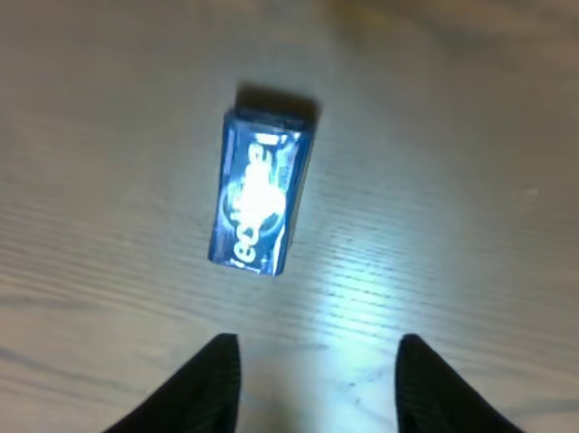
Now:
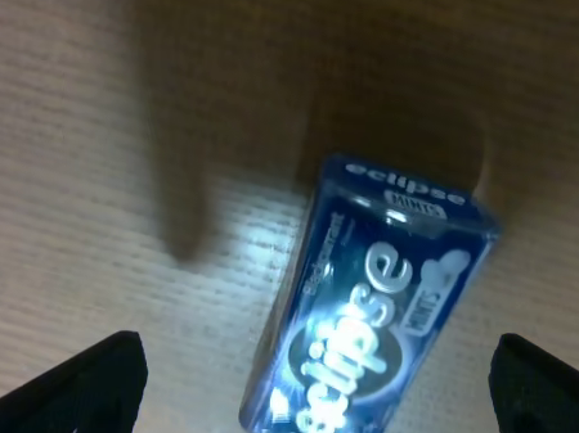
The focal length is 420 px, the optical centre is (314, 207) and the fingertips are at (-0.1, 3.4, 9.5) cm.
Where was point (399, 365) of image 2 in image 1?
[279, 209]
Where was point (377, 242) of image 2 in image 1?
[251, 143]
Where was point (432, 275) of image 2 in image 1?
[282, 157]
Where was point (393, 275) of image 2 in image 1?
[263, 159]
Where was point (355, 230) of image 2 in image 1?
[241, 138]
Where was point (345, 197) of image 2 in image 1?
[234, 122]
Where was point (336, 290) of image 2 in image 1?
[238, 170]
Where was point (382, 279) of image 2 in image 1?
[258, 162]
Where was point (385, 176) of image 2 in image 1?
[260, 113]
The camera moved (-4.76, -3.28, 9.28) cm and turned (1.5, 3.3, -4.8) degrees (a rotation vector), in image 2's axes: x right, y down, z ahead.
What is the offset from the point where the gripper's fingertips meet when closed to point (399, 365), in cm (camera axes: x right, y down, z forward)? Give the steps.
Match in image 1: (279, 209)
Lens distortion: small
With the camera's turn undone = (279, 209) rotated by (-1.5, -3.3, 4.8) degrees = (254, 216)
Disparity in y = 216 - 365 = -149 px
Pixels from centre = 216 - 207 = 9 px
Depth = (focal length × move down - pixels from centre × move ahead) / disparity = (420 × (-3.28) - 9 × 9.28) / (-149) = (-1377.6 - 83.52) / (-149) = -1461.12 / (-149) = 9.8 cm
Right of the camera = (x - centre x) × depth / focal length = (399 - 314) × 9.8 / 420 = 2.0 cm
Down from the camera = (y - centre y) × depth / focal length = (365 - 207) × 9.8 / 420 = 3.7 cm
Offset = (right, down, depth) - fingertips = (2.0, 3.7, 9.8) - (-0.1, 3.4, 9.5) = (2.1, 0.3, 0.3) cm
Would closing now pinch that exact spot? maybe
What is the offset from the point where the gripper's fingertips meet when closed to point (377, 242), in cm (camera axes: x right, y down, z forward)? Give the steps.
Match in image 1: (251, 143)
Lens distortion: small
With the camera's turn undone = (251, 143) rotated by (-1.5, -3.3, 4.8) degrees = (232, 148)
Disparity in x = 232 - 377 = -145 px
Pixels from centre = 232 - 314 = -82 px
Depth = (focal length × move right - pixels from centre × move ahead) / disparity = (420 × (-4.76) - (-82) × 9.28) / (-145) = (-1999.2 - (-760.96)) / (-145) = -1238.24 / (-145) = 8.5 cm
Right of the camera = (x - centre x) × depth / focal length = (377 - 314) × 8.5 / 420 = 1.3 cm
Down from the camera = (y - centre y) × depth / focal length = (242 - 207) × 8.5 / 420 = 0.7 cm
Offset = (right, down, depth) - fingertips = (1.3, 0.7, 8.5) - (-0.1, 3.4, 9.5) = (1.4, -2.7, -1.0) cm
Would closing now pinch that exact spot? no
